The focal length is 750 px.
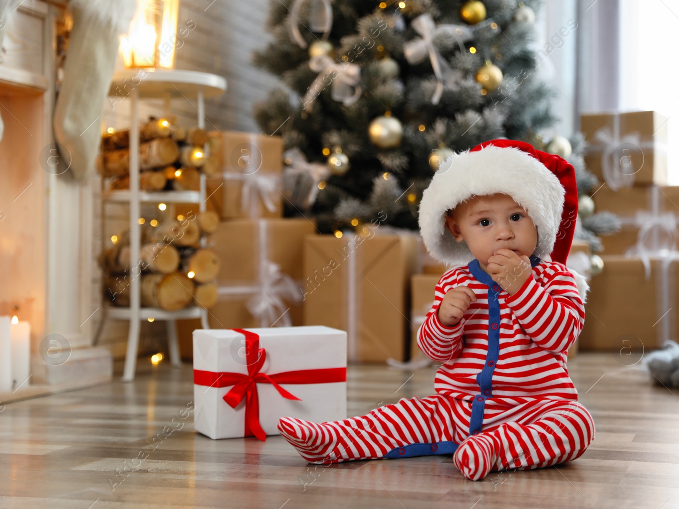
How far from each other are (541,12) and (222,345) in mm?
2800

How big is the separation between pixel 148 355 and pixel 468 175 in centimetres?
181

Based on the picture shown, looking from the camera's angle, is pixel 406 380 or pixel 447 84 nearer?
pixel 406 380

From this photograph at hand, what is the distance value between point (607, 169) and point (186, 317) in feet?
5.79

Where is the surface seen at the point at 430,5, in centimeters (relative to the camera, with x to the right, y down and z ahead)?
(32, -89, 267)

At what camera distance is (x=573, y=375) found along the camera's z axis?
2.25m

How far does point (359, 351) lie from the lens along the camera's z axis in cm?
253

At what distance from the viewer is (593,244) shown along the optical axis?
9.12 feet

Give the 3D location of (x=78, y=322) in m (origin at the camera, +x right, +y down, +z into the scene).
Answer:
(-0.74, 0.19, 2.15)

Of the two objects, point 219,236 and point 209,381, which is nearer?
point 209,381

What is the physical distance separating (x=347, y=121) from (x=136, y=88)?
0.83 m

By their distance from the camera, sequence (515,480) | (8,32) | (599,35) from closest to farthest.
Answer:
(515,480) → (8,32) → (599,35)

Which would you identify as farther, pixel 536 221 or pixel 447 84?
pixel 447 84

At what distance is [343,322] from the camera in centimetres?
253

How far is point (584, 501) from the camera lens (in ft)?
3.42

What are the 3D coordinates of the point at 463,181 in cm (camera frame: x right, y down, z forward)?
(21, -12, 125)

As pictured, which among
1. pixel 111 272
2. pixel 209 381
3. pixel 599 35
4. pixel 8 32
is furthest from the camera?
pixel 599 35

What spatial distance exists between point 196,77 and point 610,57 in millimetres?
2226

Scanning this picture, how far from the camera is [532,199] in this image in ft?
3.98

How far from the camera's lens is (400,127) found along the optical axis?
2626mm

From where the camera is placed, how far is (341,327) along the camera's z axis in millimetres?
2533

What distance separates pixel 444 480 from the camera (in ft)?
3.79

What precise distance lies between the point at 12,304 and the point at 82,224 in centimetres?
29
